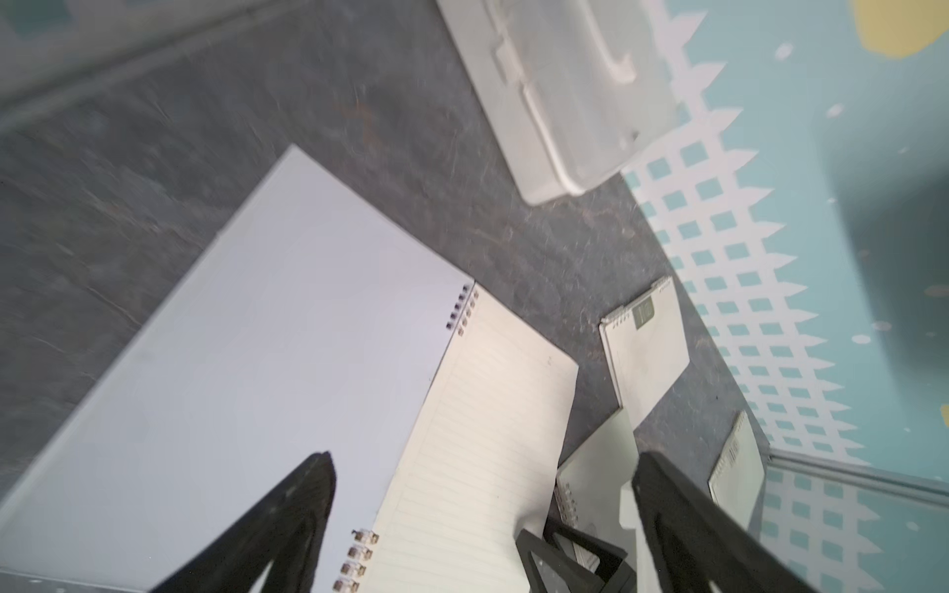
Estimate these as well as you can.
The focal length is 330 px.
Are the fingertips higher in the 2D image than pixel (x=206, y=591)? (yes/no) yes
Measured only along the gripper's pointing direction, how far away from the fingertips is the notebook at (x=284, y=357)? ~12.8 cm
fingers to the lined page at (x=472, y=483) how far ~24.7 cm
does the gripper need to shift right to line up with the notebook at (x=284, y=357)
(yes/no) no
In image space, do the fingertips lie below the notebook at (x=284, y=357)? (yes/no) yes
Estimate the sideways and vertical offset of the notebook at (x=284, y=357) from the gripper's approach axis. left by 13.8 cm, down by 5.9 cm
